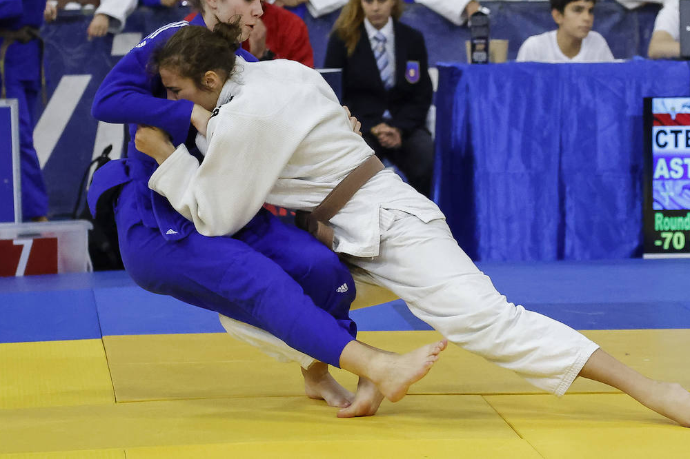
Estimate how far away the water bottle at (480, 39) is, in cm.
1180.5
